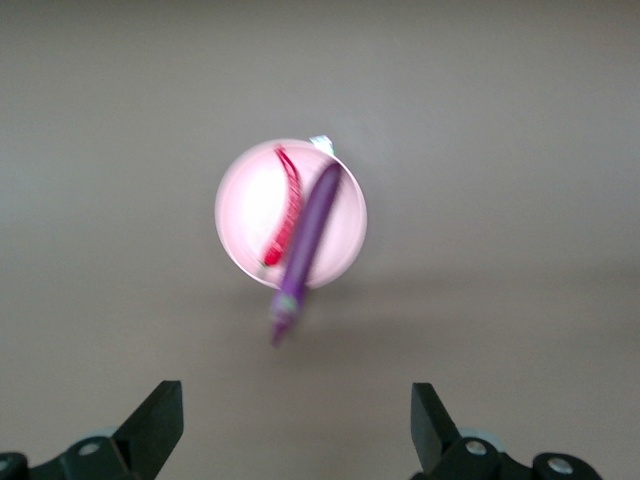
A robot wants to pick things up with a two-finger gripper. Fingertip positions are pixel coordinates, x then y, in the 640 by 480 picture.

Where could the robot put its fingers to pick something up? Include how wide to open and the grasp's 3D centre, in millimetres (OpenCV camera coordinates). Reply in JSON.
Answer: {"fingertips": [[275, 233], [336, 227]], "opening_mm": 84, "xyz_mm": [-24, -19, 530]}

